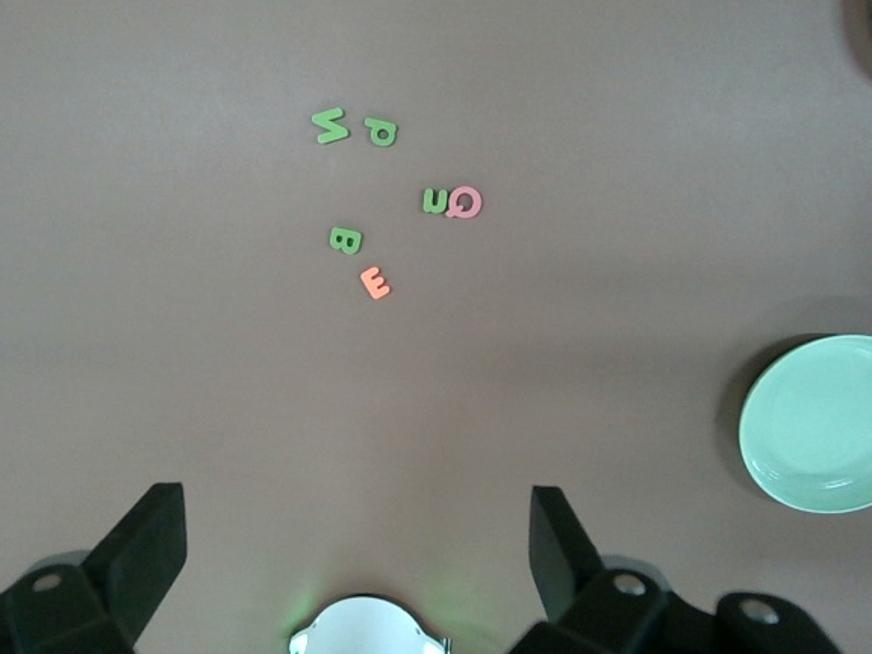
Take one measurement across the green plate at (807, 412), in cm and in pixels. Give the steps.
Actual size: about 18.2 cm
Edges: (806, 344), (806, 510)
Size in the image = 510 - 344 = 166 px
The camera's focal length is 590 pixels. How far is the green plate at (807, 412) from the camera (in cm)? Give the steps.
Depth = focal length * actual size / size in the image = 590 * 18.2 / 166 = 64.7 cm
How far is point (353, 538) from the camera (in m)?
0.69
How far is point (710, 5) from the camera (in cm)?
55.6
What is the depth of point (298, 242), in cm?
62.7
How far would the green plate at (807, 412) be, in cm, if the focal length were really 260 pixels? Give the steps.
Depth = focal length * actual size / size in the image = 260 * 18.2 / 166 = 28.5 cm
